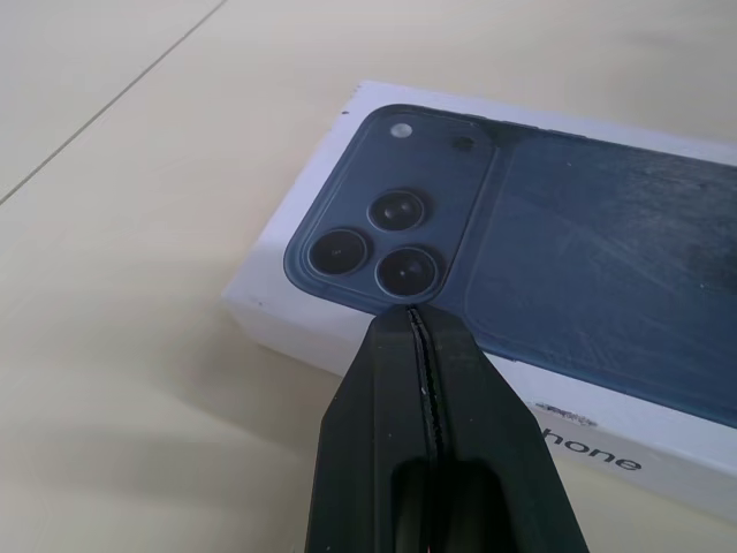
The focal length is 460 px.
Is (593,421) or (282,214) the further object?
(282,214)

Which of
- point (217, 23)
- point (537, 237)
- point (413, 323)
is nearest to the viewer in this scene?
point (413, 323)

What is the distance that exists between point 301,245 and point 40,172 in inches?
6.27

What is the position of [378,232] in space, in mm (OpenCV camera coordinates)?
(2, -12, 116)

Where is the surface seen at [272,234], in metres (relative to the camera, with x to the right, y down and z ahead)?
(-0.025, -0.012, 0.120)

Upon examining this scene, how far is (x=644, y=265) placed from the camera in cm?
10.7

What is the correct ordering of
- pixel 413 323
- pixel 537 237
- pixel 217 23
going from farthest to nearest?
pixel 217 23 > pixel 537 237 > pixel 413 323

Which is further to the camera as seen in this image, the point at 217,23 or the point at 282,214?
the point at 217,23

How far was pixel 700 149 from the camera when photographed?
124 mm

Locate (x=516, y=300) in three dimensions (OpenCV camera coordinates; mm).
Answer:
(34, 5, 104)

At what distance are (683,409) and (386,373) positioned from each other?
6.5 cm

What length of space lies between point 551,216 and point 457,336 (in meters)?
0.058

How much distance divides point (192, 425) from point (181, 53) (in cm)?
21.1

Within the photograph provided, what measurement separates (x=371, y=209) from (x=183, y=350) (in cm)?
7.2

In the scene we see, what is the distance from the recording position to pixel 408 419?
6.2cm

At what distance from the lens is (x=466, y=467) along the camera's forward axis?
0.057m

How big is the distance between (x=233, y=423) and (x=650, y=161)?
0.435 feet

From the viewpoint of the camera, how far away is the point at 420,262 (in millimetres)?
111

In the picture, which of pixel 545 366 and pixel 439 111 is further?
pixel 439 111

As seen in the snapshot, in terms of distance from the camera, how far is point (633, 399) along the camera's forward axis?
0.091 m

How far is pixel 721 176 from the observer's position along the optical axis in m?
0.118

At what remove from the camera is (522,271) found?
0.108m

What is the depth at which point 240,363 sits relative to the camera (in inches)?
5.19
